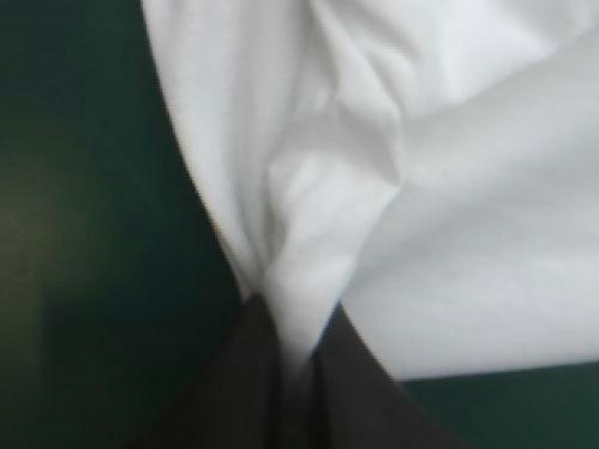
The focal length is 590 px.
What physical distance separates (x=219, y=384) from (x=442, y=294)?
50 millimetres

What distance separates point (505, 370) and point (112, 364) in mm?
78

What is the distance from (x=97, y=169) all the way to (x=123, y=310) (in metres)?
0.028

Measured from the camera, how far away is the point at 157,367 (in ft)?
0.398

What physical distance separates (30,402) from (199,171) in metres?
0.059

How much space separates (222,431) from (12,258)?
0.067 m

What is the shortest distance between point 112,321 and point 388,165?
0.063m

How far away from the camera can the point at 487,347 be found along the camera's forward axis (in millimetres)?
116

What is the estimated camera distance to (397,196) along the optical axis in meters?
0.111

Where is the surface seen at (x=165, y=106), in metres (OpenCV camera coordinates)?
(-0.026, -0.023, 0.114)

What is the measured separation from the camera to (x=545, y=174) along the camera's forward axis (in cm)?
11.4

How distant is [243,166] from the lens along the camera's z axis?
11.2 centimetres

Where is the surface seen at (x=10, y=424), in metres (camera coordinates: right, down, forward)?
(-0.058, 0.040, 0.122)

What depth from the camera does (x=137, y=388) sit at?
123 mm

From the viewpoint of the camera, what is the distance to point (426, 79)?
0.111 metres

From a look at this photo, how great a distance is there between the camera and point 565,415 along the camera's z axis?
0.124 meters

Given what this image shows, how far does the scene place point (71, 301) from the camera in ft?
0.391

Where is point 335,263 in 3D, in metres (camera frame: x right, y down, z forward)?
(0.007, 0.007, 0.109)
